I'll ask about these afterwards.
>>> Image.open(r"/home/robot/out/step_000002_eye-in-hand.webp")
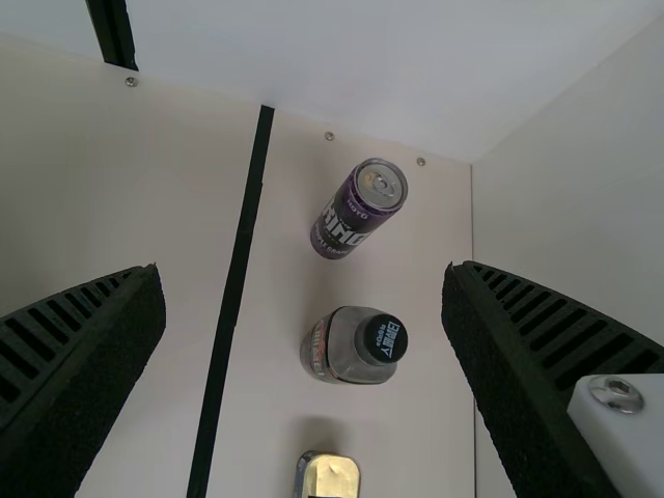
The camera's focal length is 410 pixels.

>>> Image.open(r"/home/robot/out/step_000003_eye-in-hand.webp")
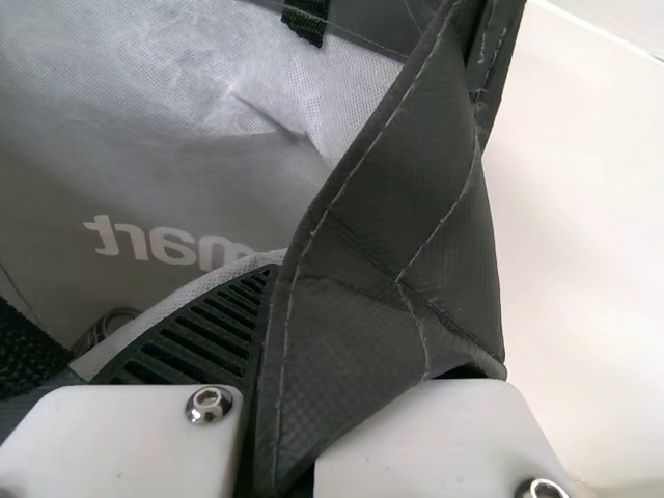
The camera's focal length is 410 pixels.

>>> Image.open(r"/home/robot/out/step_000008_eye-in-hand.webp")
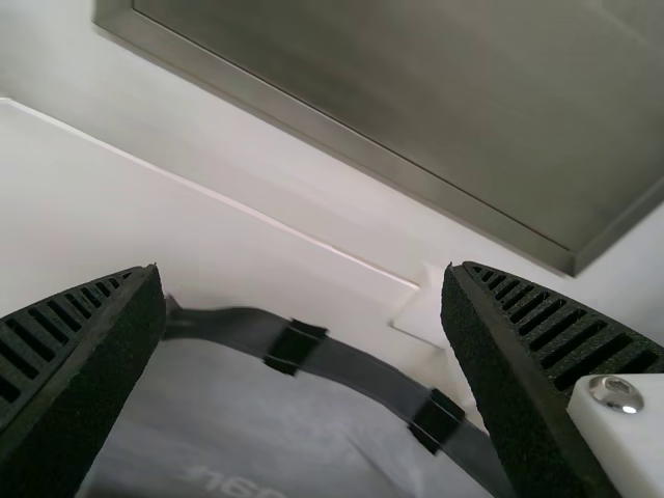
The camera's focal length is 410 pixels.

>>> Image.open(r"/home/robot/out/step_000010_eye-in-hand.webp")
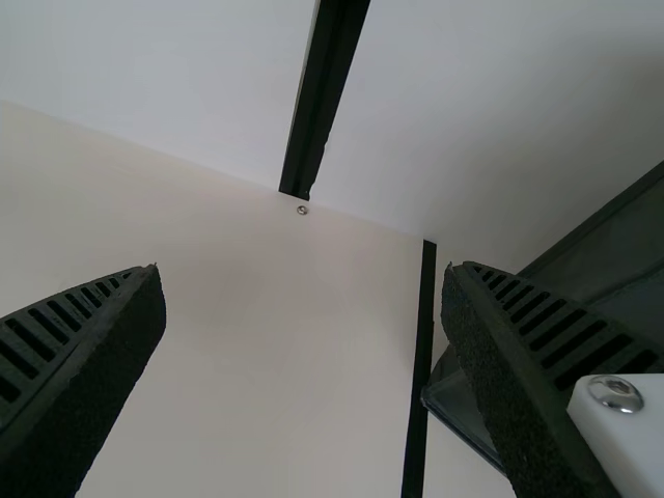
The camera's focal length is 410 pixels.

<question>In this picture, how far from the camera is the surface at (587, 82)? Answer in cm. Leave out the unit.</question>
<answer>34.5</answer>
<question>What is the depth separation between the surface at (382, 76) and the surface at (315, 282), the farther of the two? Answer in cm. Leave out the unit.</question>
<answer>7.1</answer>
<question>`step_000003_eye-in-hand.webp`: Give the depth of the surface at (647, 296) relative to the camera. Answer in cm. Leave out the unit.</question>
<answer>29.7</answer>
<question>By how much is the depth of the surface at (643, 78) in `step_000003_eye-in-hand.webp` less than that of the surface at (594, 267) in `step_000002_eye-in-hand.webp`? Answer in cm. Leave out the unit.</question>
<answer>17.7</answer>
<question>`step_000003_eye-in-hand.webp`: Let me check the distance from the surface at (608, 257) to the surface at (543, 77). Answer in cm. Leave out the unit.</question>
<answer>14.3</answer>
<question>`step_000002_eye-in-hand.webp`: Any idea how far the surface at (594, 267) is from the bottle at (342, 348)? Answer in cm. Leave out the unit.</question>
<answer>25.5</answer>
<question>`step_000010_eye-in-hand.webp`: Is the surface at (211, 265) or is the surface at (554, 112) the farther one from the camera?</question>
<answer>surface at (211, 265)</answer>
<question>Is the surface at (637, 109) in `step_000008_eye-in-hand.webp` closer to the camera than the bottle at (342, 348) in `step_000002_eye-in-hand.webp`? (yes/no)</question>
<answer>no</answer>
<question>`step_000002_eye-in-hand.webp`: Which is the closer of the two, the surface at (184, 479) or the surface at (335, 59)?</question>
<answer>surface at (184, 479)</answer>
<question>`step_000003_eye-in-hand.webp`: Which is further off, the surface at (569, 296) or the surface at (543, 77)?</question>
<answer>surface at (569, 296)</answer>
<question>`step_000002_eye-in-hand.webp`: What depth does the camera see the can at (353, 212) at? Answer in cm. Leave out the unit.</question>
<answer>38.7</answer>
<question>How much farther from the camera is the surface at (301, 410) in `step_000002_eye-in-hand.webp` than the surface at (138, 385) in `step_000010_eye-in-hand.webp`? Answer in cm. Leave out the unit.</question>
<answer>9.6</answer>
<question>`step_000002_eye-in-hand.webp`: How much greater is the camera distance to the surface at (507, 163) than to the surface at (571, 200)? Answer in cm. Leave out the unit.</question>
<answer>11.5</answer>
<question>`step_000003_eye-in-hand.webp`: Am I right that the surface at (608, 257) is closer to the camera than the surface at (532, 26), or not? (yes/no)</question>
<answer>no</answer>
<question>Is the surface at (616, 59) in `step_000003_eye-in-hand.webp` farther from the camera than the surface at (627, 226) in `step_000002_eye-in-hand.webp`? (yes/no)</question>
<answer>no</answer>
